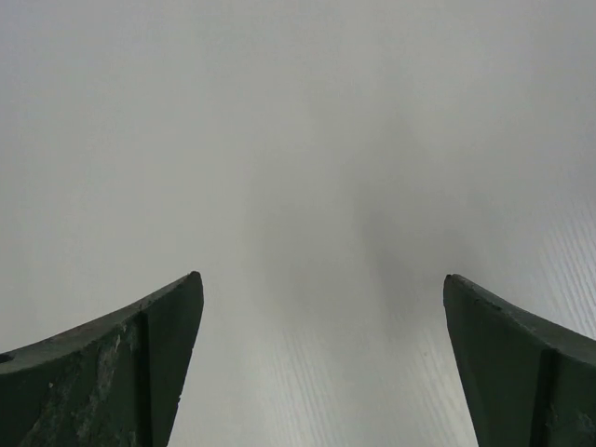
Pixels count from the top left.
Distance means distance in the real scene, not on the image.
If I drew a straight line from the spot at column 483, row 280 to the spot at column 277, row 152, how long would it be? No need to be exact. 17 cm
How far is the spot at column 74, row 97 from me, looking through this camera? No need to be exact. 44 cm
Am I right that the spot at column 277, row 152 is closer to the camera than the spot at column 536, row 102, or not? no
How far does the camera sit from the spot at column 384, row 427? No need to be exact. 25 cm
Distance of the spot at column 483, row 280 from the lens? No need to be exact. 23 cm
Tell me the distance from the camera to the spot at column 305, row 116. No need to be exact. 30 cm
